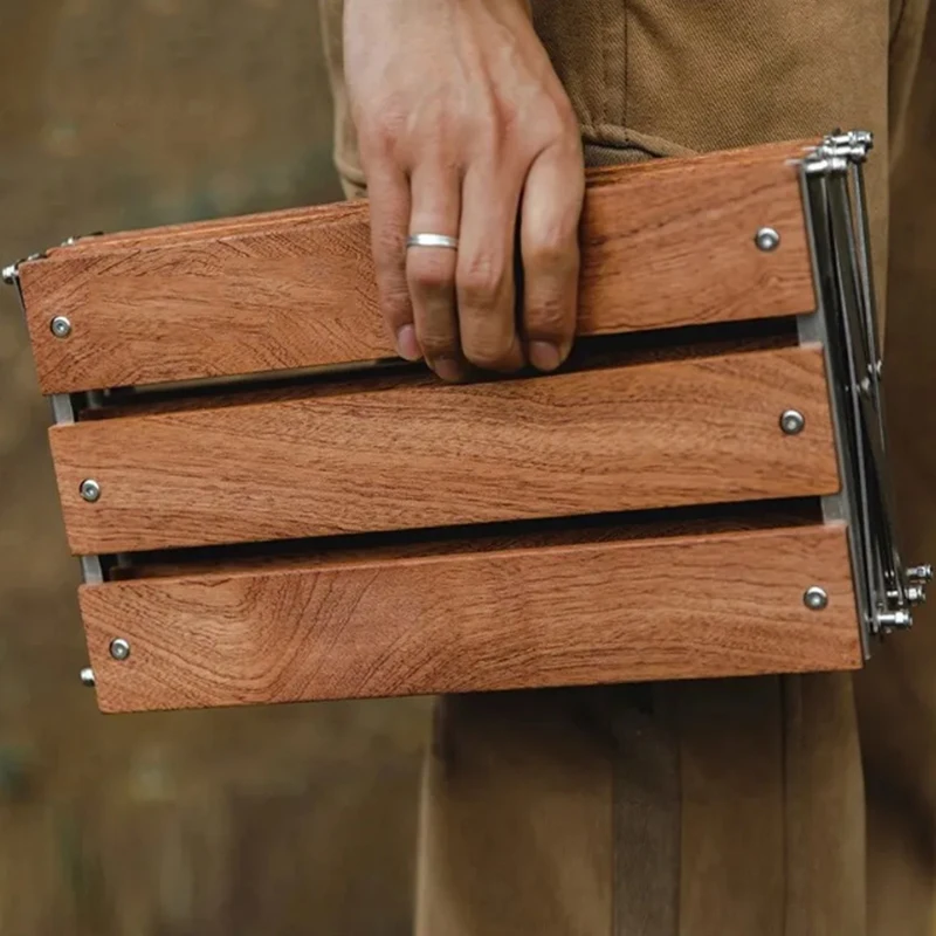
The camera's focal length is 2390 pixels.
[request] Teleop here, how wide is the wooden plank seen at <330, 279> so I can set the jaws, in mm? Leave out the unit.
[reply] 59
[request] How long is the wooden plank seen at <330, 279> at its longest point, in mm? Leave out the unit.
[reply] 295
